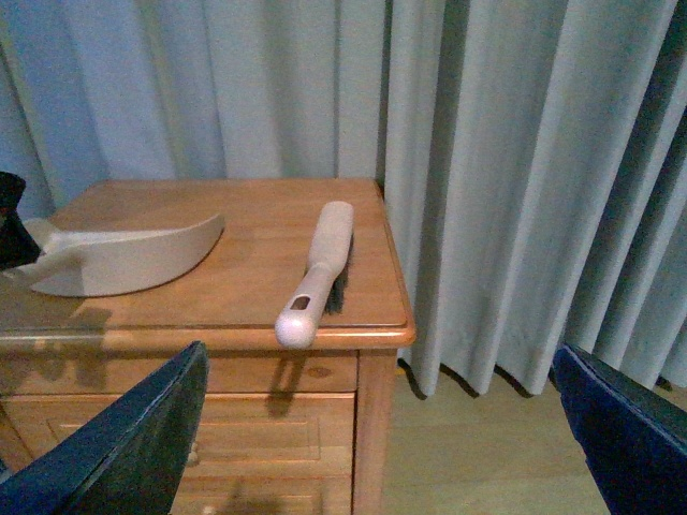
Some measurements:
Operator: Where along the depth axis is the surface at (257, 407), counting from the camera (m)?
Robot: 0.453 meters
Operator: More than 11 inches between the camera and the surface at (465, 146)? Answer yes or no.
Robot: yes
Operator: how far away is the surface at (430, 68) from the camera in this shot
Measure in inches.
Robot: 25.4 inches
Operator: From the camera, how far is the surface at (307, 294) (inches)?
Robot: 11.8 inches
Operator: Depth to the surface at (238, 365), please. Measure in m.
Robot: 0.420 meters
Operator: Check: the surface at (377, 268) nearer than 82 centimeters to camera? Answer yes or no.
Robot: yes
